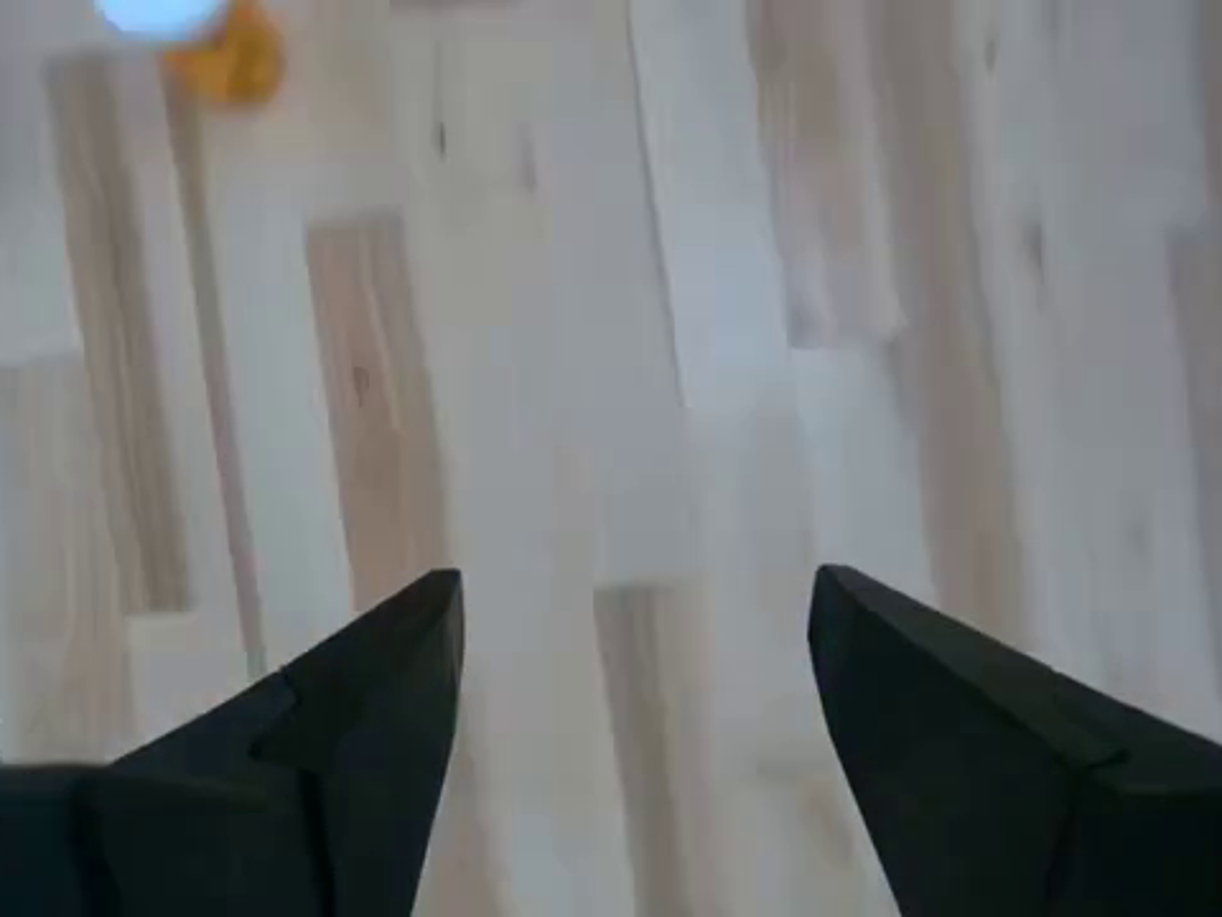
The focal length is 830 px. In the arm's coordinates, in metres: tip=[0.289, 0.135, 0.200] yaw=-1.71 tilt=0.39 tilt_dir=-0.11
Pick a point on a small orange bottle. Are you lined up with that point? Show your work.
Small orange bottle: at (250, 52)
Going straight down, the gripper lands at: (601, 531)
Gap right in the image ≈ -0.125 m
Gap up in the image ≈ 0.170 m
Image right, in the arm's axes = (cos(yaw), sin(yaw)) = (cos(-1.71), sin(-1.71)) = (-0.139, -0.990)
Image up, in the arm's axes = (-sin(yaw), cos(yaw)) = (0.990, -0.139)
Move = gap right × image right + gap up × image up = -0.125 × (-0.139, -0.990) + 0.170 × (0.990, -0.139) = (0.186, 0.100) m
Target = tip + move = (0.289, 0.135) + (0.186, 0.100) = (0.475, 0.235) m
Distance to move = √(0.186² + 0.100²) = 0.211 m
Lined up (within 0.02 m)? 0.211 ≥ 0.02, so no
